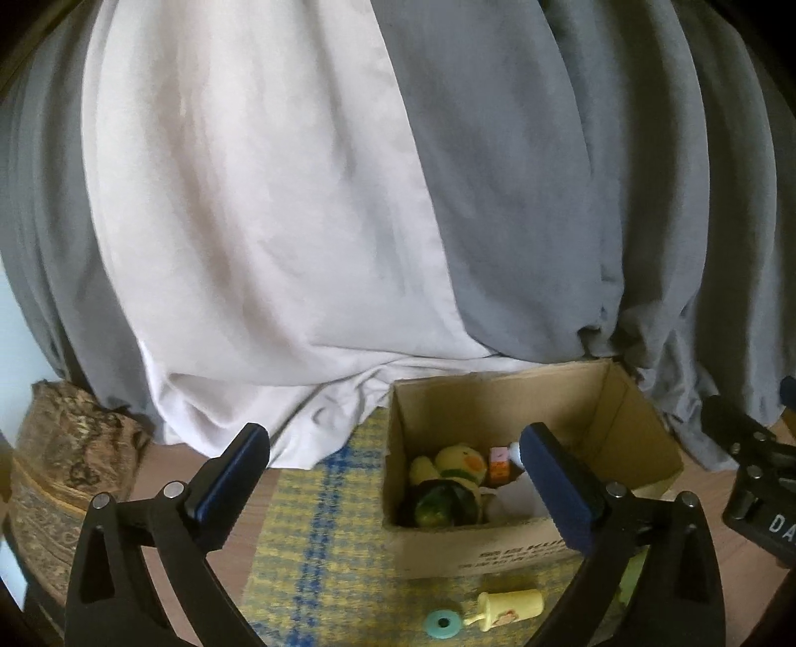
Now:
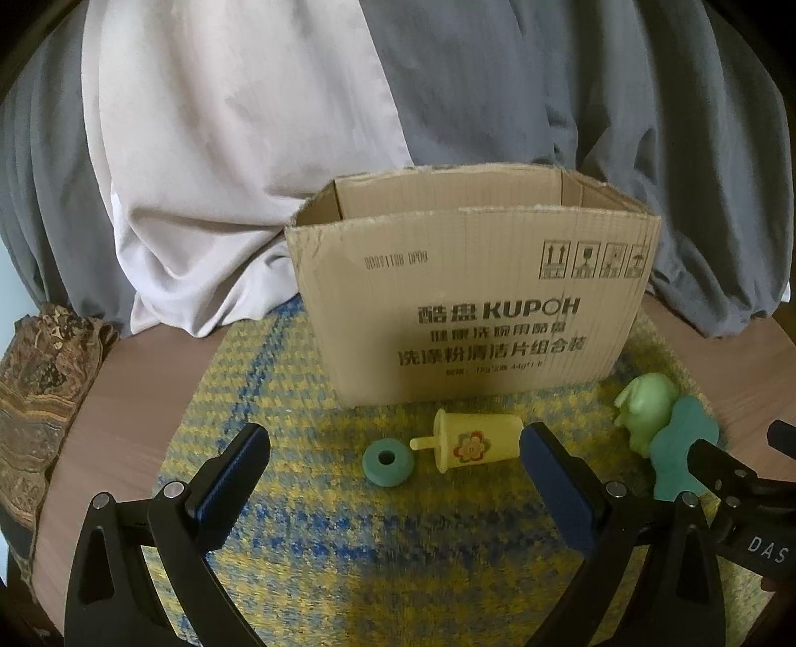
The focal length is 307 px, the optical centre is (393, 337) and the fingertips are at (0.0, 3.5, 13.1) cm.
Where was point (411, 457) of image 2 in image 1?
[462, 624]
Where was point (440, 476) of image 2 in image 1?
[481, 632]
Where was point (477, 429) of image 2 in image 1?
[511, 608]
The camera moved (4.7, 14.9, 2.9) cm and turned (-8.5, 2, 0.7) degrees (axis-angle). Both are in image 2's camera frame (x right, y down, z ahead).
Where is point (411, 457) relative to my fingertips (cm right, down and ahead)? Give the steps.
In image 1: (462, 624)
Lens distortion: too large to triangulate
Depth ≈ 19.4 cm
Right of the camera ≈ 1.2 cm
Down from the camera ≈ 8.0 cm
Offset = (right, down, depth) − fingertips = (1.2, 8.0, 19.4) − (0.0, 3.5, 13.1) = (1.2, 4.5, 6.3) cm
Would the fingertips close on that exact spot? no
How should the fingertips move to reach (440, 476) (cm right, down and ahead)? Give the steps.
In image 1: (481, 632)
Lens distortion: too large to triangulate
Depth ≈ 19.1 cm
Right of the camera ≈ 3.1 cm
Down from the camera ≈ 9.4 cm
Offset = (right, down, depth) − fingertips = (3.1, 9.4, 19.1) − (0.0, 3.5, 13.1) = (3.1, 5.9, 6.0) cm
Would the fingertips close on that exact spot? no
